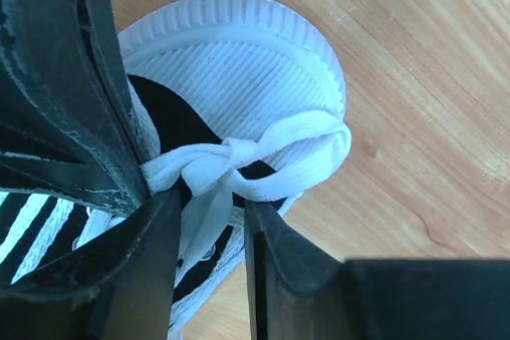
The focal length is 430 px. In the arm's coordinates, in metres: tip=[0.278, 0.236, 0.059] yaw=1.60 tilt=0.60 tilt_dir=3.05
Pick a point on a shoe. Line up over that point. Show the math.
Shoe: at (236, 76)
Going straight down, the gripper lands at: (210, 196)
Error right in the image ≈ 0.009 m
Error up in the image ≈ 0.041 m
Image right, in the arm's axes = (cos(yaw), sin(yaw)) = (cos(1.60), sin(1.60)) = (-0.029, 1.000)
Image up, in the arm's axes = (-sin(yaw), cos(yaw)) = (-1.000, -0.029)
Move = error right × image right + error up × image up = 0.009 × (-0.029, 1.000) + 0.041 × (-1.000, -0.029) = (-0.041, 0.008) m
New position = tip + move = (0.278, 0.236) + (-0.041, 0.008) = (0.237, 0.244) m
Distance to move = √((-0.041)² + 0.008²) = 0.042 m
Lined up before moving (within 0.02 m)? 0.042 ≥ 0.02, so no
